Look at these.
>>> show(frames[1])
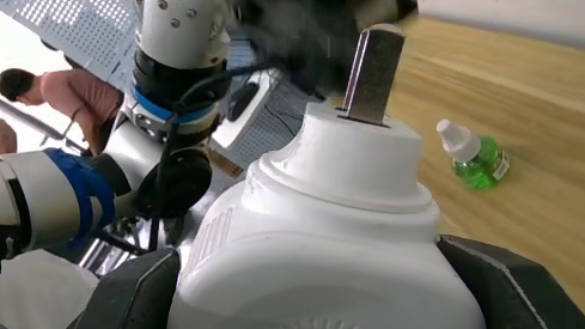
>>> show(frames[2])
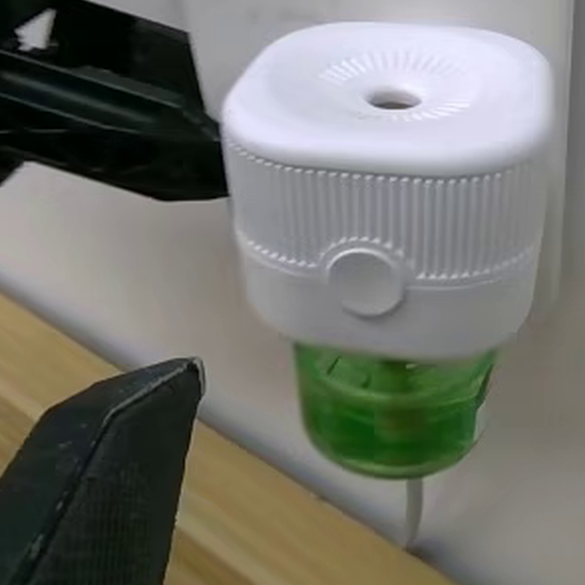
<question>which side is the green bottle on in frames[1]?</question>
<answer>right</answer>
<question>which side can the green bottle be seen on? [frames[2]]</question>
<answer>right</answer>
